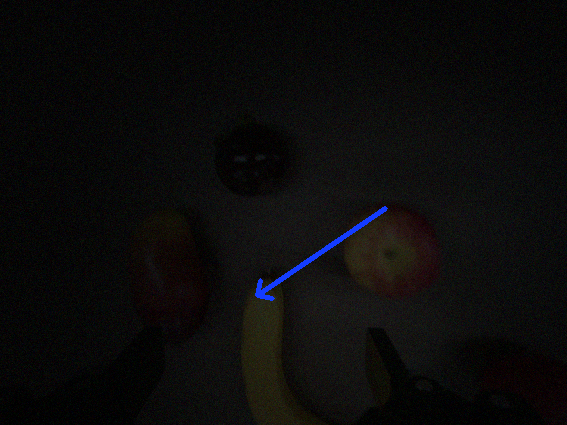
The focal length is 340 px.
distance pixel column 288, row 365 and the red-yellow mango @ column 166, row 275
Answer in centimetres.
roughly 15.1 centimeters
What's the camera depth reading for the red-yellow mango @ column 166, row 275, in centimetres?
roughly 28.1 centimeters
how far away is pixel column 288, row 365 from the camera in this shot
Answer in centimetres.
roughly 33.7 centimeters
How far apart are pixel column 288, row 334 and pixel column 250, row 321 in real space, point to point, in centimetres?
roughly 5.2 centimeters
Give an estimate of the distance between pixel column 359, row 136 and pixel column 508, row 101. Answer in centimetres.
roughly 12.1 centimeters
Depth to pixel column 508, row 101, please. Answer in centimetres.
roughly 27.7 centimeters
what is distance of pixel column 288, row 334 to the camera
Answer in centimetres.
roughly 33.2 centimeters
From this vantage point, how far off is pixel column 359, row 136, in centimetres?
roughly 29.5 centimeters
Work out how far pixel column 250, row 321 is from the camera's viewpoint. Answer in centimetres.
roughly 30.0 centimeters
